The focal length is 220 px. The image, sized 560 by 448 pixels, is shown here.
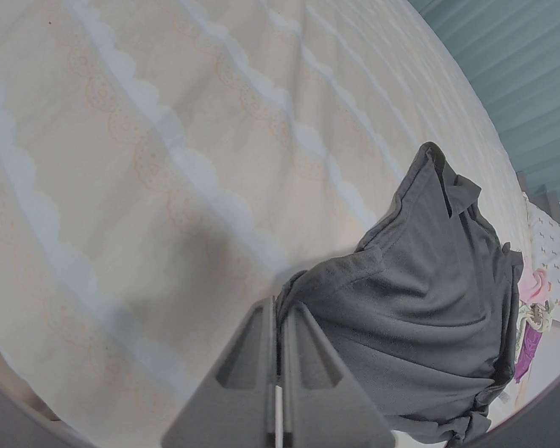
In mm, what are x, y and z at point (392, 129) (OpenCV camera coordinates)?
(122, -98, 205)

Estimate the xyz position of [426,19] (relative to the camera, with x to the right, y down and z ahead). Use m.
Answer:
(0.881, -1.151, 0.785)

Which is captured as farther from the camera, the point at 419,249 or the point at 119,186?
the point at 419,249

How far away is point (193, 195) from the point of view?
0.11 meters

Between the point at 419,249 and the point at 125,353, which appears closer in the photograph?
the point at 125,353

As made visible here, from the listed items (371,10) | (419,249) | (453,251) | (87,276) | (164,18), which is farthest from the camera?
(371,10)

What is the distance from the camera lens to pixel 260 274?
0.12m

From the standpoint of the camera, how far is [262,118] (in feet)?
0.43

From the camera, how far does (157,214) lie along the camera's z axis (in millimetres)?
96

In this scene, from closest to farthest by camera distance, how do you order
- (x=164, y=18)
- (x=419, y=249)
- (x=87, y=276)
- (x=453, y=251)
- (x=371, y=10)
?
(x=87, y=276) → (x=164, y=18) → (x=419, y=249) → (x=453, y=251) → (x=371, y=10)

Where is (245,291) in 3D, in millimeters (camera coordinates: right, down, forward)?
(-17, 35, 112)

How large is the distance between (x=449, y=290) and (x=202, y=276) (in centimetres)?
22.7

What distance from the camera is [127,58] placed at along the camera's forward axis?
0.09m

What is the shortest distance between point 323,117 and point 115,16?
0.17 metres

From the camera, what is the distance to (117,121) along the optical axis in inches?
3.50

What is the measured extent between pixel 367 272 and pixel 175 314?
4.34 inches

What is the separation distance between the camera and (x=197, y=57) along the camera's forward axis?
4.45 inches

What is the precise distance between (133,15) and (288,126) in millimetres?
141

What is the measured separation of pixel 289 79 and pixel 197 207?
120 mm

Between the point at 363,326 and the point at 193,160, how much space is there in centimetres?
14.2

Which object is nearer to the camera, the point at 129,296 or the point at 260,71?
the point at 129,296

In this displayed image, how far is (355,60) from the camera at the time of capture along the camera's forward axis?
0.20 meters

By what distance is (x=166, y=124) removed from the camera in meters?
0.10
